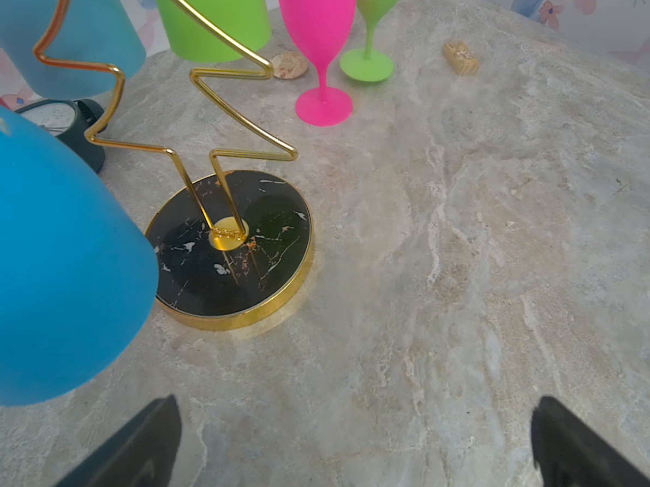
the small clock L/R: Left
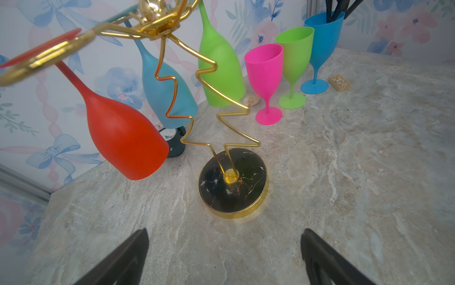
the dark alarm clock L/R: Left
